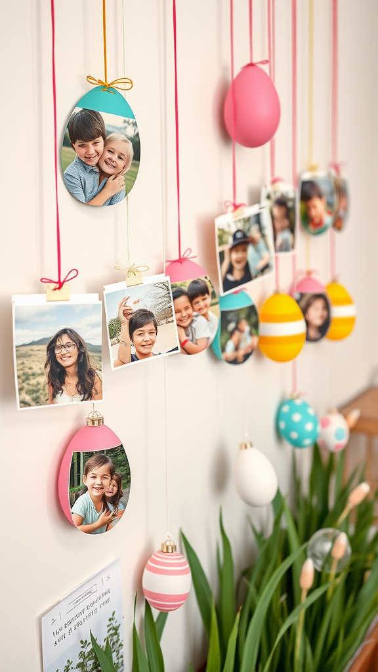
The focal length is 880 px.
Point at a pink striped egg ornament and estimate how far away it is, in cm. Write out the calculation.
Pixel: (167, 578)
Endpoints: (165, 611), (168, 534)
Apparent size = sqrt((168 - 165)^2 + (611 - 534)^2) = 77 px
Real size ≈ 7.3 cm
Distance = focal length * real size / apparent size = 880 * 7.3 / 77 = 83.4 cm
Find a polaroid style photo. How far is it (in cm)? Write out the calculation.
Pixel: (56, 350)
Endpoints: (56, 403), (58, 302)
Apparent size = sqrt((58 - 56)^2 + (403 - 302)^2) = 101 px
Real size ≈ 8.5 cm
Distance = focal length * real size / apparent size = 880 * 8.5 / 101 = 74.1 cm
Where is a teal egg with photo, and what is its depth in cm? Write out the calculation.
Pixel: (101, 147)
Endpoints: (97, 204), (104, 87)
Apparent size = sqrt((104 - 97)^2 + (204 - 87)^2) = 117 px
Real size ≈ 10.1 cm
Distance = focal length * real size / apparent size = 880 * 10.1 / 117 = 76.0 cm
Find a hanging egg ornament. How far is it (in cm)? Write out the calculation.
Pixel: (94, 477)
Endpoints: (92, 533), (97, 411)
Apparent size = sqrt((97 - 92)^2 + (533 - 411)^2) = 122 px
Real size ≈ 10.7 cm
Distance = focal length * real size / apparent size = 880 * 10.7 / 122 = 77.2 cm
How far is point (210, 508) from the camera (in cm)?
98.5
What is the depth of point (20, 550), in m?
0.736
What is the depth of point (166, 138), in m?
0.859
